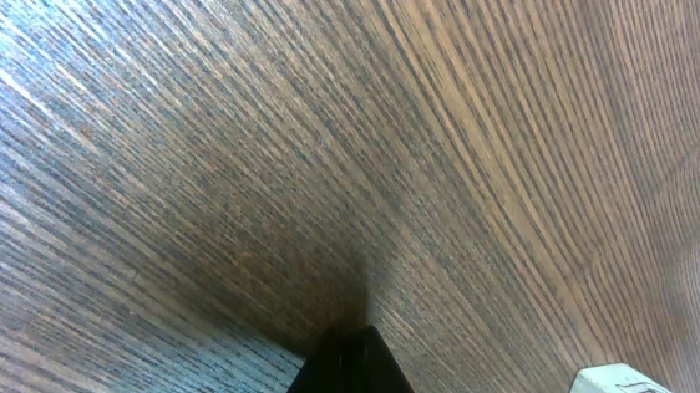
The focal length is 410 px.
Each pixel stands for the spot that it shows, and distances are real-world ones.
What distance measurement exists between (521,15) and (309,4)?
5.2cm

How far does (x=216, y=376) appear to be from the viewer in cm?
8.6

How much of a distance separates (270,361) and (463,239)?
2.21 inches

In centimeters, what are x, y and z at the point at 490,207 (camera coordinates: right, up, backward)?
(3.7, -0.3, -10.6)

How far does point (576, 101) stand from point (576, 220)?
0.036 m

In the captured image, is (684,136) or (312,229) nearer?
(312,229)

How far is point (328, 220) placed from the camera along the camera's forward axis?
88 mm

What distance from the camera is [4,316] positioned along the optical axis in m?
0.068

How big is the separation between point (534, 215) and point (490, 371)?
51mm

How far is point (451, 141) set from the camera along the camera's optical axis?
9.5 cm

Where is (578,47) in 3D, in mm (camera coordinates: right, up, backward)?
(59, 38, -104)

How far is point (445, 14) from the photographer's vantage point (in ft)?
0.283

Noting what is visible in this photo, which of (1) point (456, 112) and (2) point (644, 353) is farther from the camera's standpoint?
(2) point (644, 353)

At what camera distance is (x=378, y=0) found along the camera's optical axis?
8.0cm

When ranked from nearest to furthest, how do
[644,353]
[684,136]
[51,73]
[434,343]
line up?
[51,73], [434,343], [684,136], [644,353]

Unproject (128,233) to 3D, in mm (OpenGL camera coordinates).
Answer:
(-40, -7, -72)

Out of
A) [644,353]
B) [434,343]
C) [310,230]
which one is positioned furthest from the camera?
[644,353]

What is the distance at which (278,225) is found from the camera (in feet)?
0.273

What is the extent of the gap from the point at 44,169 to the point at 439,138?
7.6cm

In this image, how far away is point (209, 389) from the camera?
0.283 feet

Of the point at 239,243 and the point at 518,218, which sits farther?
the point at 518,218

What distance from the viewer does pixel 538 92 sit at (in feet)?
0.336

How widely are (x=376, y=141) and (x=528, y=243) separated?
59 millimetres
